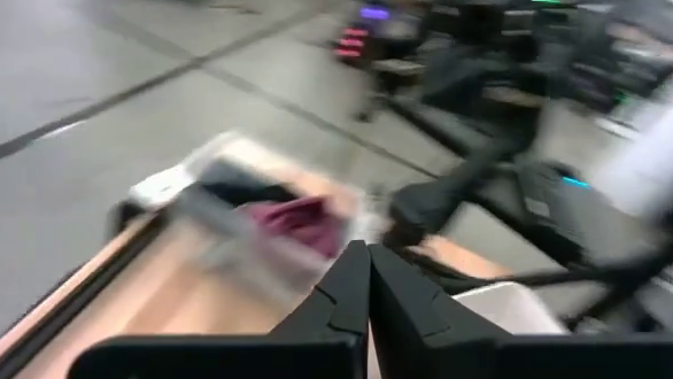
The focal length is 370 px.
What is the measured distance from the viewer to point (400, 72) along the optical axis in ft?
1.330

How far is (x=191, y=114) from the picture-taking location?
236.3 cm

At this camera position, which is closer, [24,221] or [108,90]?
[24,221]

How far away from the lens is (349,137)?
288.4 centimetres

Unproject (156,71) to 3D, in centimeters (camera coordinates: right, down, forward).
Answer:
(-125.9, -82.3, 258.3)

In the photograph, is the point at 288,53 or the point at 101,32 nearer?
the point at 101,32

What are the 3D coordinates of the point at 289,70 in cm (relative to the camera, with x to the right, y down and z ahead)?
(-42.8, -109.1, 342.2)

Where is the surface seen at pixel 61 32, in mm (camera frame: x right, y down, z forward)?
(-1867, -1063, 2488)

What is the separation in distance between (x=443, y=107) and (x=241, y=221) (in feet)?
0.898

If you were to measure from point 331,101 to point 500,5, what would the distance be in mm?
2977

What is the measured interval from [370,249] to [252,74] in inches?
127.15

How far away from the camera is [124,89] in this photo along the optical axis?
7.499 feet

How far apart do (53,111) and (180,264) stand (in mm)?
1916

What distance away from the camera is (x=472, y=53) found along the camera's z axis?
37.0cm

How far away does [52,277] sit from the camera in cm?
128.0

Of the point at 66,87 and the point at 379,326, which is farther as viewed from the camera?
the point at 66,87

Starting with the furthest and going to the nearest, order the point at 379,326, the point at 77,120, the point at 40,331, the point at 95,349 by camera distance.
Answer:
the point at 77,120, the point at 40,331, the point at 379,326, the point at 95,349

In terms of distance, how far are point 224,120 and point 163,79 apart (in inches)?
21.49

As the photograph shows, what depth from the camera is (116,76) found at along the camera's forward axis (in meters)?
2.359

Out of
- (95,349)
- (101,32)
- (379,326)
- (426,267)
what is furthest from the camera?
(101,32)

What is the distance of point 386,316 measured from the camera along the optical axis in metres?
0.080

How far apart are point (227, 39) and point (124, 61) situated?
114.8cm

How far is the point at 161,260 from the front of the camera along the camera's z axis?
0.530m
